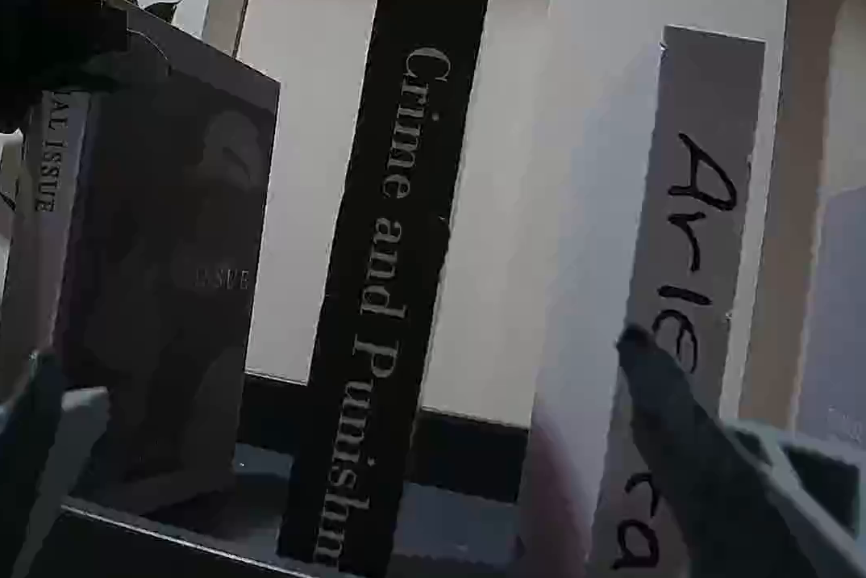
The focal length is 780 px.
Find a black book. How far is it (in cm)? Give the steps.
Position in the image: (388, 255)
Endpoints: (328, 264), (439, 284)
Apparent span = √((439 - 328)² + (284 - 264)²) = 113 px
Actual span ≈ 4.0 cm
Depth = focal length · actual span / apparent span = 780 · 4.0 / 113 = 27.6 cm
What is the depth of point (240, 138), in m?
0.493
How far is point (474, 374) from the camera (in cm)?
179.5
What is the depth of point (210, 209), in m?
0.468
